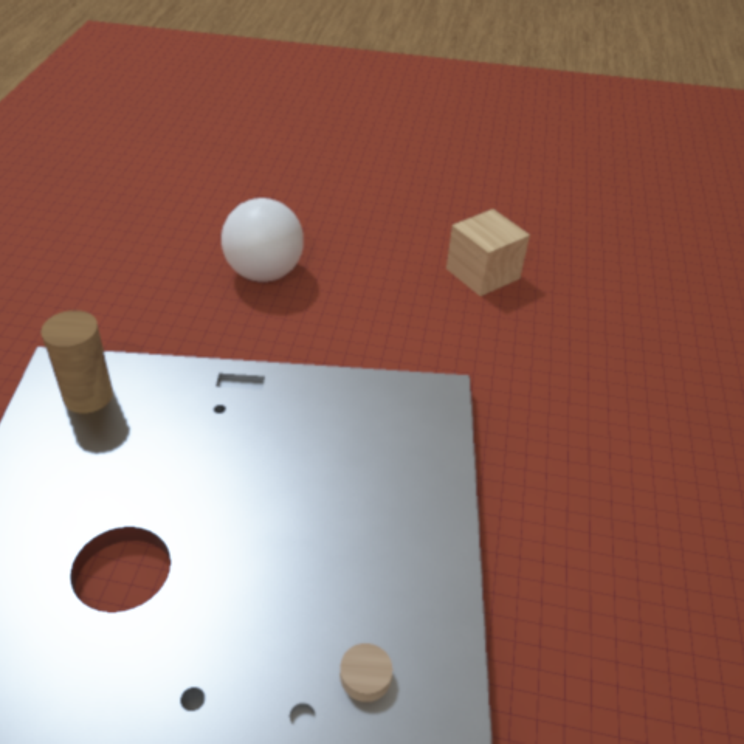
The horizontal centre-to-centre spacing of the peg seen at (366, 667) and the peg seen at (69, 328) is 176 mm.
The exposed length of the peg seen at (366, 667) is 6 mm.
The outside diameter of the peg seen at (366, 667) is 17 mm.
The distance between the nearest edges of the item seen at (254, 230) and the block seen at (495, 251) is 79 mm.
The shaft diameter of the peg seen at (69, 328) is 22 mm.
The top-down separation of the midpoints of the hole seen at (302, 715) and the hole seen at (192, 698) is 36 mm.
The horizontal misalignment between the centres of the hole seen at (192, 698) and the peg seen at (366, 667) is 57 mm.
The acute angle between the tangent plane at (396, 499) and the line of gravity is 90°.
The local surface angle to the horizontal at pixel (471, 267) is 90°.
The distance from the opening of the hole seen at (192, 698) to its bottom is 8 mm.
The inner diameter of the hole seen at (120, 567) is 37 mm.
